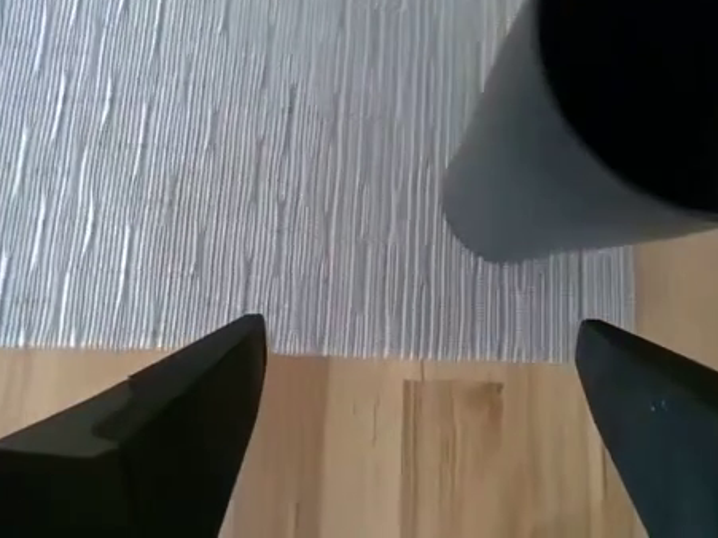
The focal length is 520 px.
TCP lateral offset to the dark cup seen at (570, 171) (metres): right by 0.029
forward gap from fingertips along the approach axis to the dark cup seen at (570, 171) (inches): 0.5
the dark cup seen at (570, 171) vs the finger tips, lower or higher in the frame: higher
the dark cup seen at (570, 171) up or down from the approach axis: up
